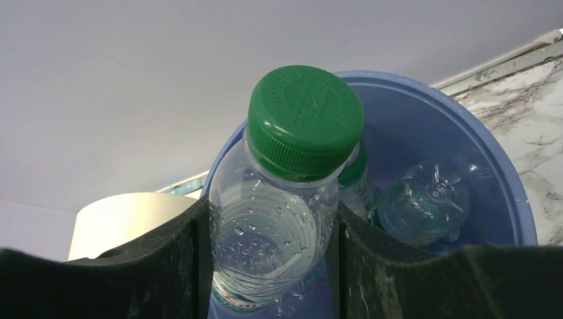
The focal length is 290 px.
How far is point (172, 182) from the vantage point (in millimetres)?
730

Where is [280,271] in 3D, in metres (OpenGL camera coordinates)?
(-0.001, -0.046, -0.121)

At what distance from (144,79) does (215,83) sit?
0.312 feet

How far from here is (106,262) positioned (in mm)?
62

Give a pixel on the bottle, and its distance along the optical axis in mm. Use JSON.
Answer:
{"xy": [272, 226], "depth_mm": 111}

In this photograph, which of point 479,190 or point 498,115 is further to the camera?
point 498,115

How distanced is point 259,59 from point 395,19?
7.03 inches

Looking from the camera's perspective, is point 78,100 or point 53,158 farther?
point 53,158

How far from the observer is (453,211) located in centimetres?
22.4

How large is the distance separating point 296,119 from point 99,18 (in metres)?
0.33

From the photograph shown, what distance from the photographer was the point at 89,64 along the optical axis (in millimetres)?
355

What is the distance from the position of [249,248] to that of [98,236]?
375 millimetres

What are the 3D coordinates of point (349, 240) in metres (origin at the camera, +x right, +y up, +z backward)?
(0.020, -0.024, -0.087)

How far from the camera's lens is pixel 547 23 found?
0.40 m

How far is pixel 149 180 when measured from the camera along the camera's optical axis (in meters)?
0.70

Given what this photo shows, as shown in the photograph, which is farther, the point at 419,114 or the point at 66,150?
the point at 66,150

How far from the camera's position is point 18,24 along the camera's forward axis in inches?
11.78

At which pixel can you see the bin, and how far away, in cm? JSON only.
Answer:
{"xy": [435, 109], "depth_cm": 19.6}

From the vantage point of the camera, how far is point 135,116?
46.4 centimetres
